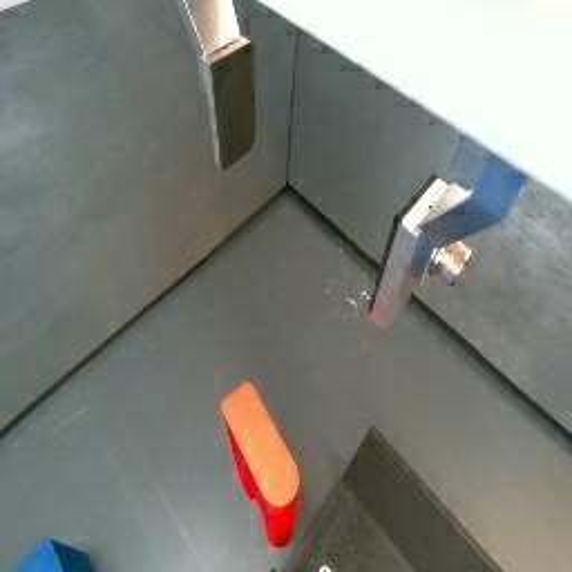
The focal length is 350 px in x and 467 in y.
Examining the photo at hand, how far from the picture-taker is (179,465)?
0.271m

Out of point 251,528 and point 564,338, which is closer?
point 251,528

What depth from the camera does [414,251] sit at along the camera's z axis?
4.42 inches

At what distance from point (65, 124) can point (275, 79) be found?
21.2 cm

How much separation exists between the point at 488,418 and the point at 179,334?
0.274m

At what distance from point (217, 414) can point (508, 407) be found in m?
0.245

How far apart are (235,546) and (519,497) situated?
0.213 m

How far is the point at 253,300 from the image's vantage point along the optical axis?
34.3cm

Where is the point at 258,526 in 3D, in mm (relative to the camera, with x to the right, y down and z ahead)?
(-15, 129, 252)

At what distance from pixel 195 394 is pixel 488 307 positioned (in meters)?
0.259

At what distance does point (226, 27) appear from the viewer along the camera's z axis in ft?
0.434

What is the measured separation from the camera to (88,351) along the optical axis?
1.004 feet

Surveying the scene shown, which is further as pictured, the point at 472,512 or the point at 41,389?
the point at 41,389

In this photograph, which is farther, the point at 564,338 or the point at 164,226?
the point at 164,226

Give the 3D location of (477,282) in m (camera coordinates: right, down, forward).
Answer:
(0.174, -0.004, 0.305)

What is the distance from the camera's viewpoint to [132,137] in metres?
0.318

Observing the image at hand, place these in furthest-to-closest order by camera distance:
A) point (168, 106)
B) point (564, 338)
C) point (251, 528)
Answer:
point (168, 106) > point (564, 338) > point (251, 528)

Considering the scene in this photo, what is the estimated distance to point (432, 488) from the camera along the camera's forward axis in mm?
264

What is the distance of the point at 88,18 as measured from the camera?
0.968 feet

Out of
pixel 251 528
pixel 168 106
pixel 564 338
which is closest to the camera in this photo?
pixel 251 528

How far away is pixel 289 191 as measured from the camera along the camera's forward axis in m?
0.416

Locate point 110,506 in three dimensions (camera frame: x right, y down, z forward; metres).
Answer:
(-0.125, 0.122, 0.258)

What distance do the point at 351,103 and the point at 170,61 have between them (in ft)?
0.577
